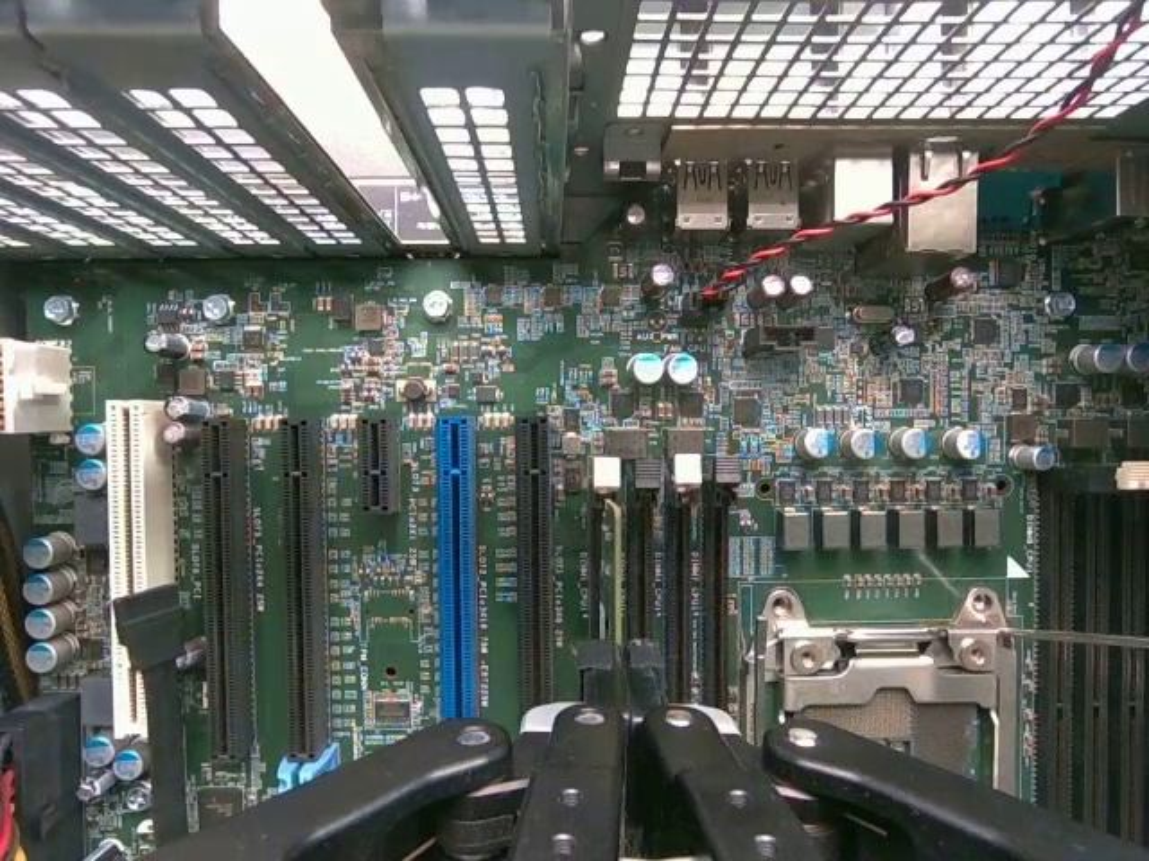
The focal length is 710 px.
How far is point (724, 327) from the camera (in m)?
0.192
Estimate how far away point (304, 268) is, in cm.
19.0
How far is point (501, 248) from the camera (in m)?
0.184
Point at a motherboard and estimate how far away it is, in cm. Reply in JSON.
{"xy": [408, 479], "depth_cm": 19.1}
